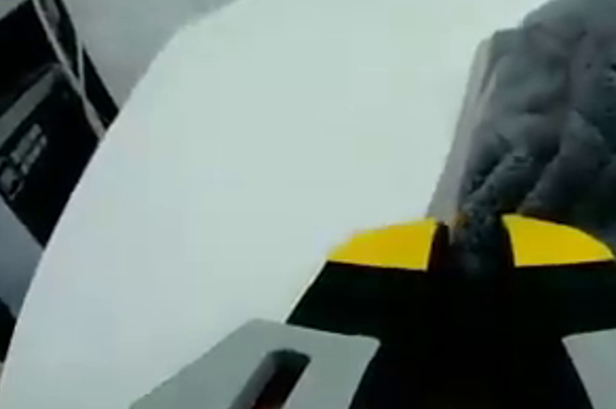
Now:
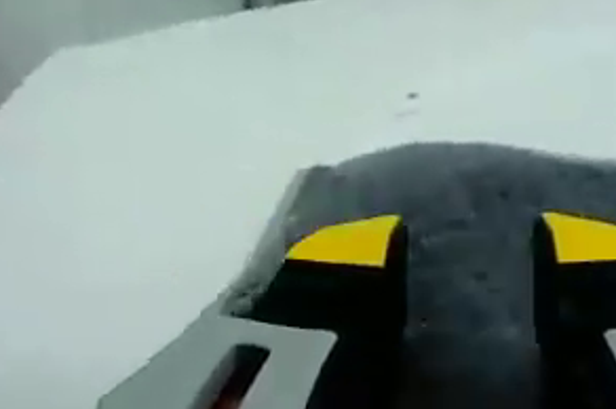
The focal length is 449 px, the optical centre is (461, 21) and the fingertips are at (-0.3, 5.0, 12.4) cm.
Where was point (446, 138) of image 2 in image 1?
out of view
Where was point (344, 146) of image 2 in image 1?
[512, 14]
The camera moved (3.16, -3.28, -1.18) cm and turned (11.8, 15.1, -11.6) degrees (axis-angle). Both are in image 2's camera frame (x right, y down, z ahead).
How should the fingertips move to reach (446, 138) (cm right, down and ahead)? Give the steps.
Same point in image 1: out of view, so can't triangulate
Estimated depth ~ 30.8 cm
Right of the camera ~ -1.1 cm
Down from the camera ~ 8.2 cm
From the fingertips = (right, down, depth) - fingertips = (-1.1, 8.2, 30.8) - (-0.3, 5.0, 12.4) = (-0.8, 3.2, 18.4) cm
If I closed now, would that point be between the fingertips? no
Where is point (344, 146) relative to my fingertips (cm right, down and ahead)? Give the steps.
Same point in image 1: (512, 14)
Lens distortion: too large to triangulate
Estimated depth ~ 30.1 cm
Right of the camera ~ -8.3 cm
Down from the camera ~ 8.8 cm
From the fingertips = (right, down, depth) - fingertips = (-8.3, 8.8, 30.1) - (-0.3, 5.0, 12.4) = (-8.0, 3.8, 17.7) cm
If I closed now, would that point be between the fingertips? no
